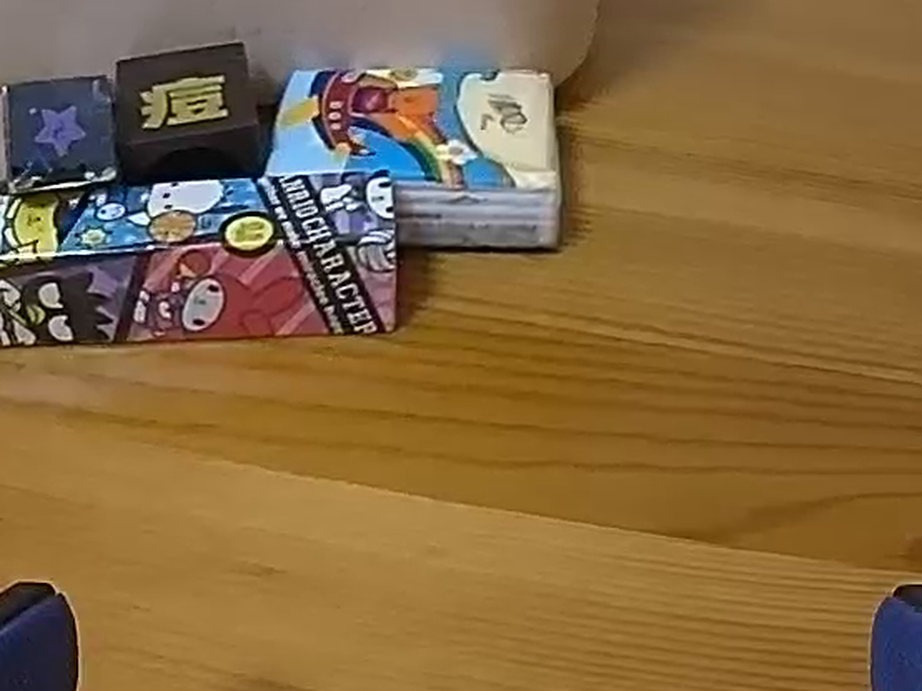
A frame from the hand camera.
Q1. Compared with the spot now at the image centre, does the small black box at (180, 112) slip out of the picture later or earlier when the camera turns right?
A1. Earlier

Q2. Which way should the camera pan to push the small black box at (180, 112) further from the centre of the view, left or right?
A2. Right

